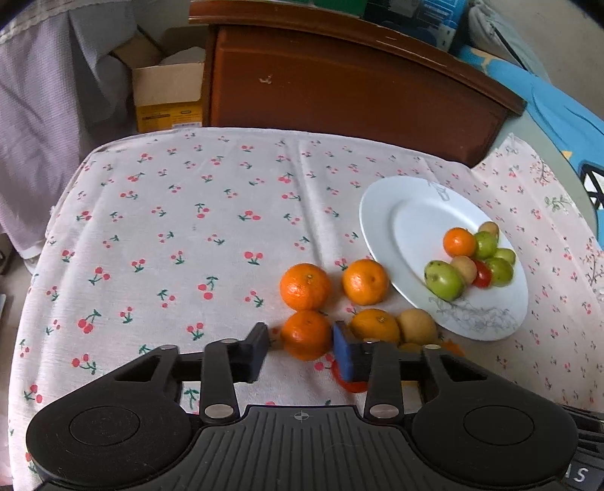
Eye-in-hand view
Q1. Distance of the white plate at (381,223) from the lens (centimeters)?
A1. Approx. 24.2 cm

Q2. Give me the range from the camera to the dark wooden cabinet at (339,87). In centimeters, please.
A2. Approx. 29.3 cm

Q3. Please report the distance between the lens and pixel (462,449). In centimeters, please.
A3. Approx. 4.3 cm

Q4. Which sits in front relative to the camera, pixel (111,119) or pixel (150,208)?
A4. Pixel (150,208)

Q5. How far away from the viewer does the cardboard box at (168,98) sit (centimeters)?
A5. Approx. 36.5 cm

